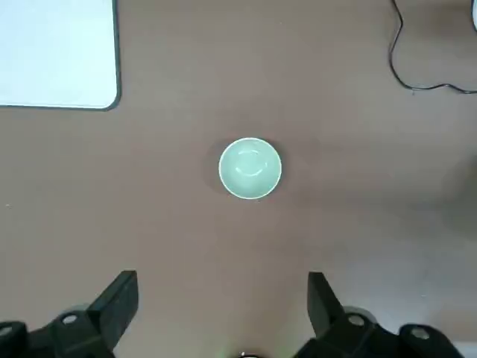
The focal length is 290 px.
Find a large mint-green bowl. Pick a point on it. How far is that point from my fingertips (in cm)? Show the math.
Where the fingertips would meet: at (224, 277), depth ≈ 15.6 cm
Large mint-green bowl: at (249, 163), depth ≈ 58.9 cm
Ahead = object depth - fingertip depth = 58.9 - 15.6 = 43.3 cm
Right of the fingertips ≈ 2.8 cm
Down from the fingertips ≈ -9.0 cm
Straight-line distance = √(ahead² + right² + down²) = √(43.3² + 2.8² + (-9.0)²) = 44.3 cm
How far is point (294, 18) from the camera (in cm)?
54.4
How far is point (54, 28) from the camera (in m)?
0.56
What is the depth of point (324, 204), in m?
0.62
